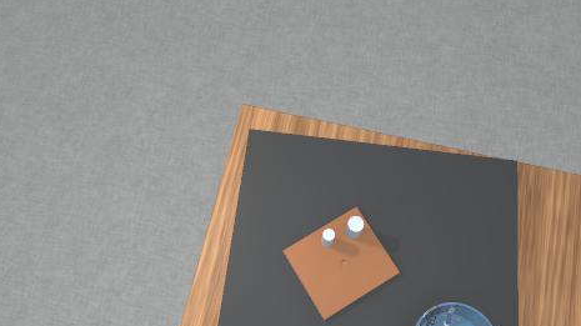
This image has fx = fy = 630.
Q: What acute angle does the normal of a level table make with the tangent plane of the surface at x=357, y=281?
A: 90 degrees.
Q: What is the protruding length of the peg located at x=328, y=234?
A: 4.5 cm.
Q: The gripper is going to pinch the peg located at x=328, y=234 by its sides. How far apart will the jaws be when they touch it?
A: 1.7 cm.
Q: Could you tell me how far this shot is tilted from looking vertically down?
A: 19 degrees.
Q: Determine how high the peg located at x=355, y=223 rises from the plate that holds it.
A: 5.1 cm.
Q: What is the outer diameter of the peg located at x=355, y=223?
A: 2.3 cm.
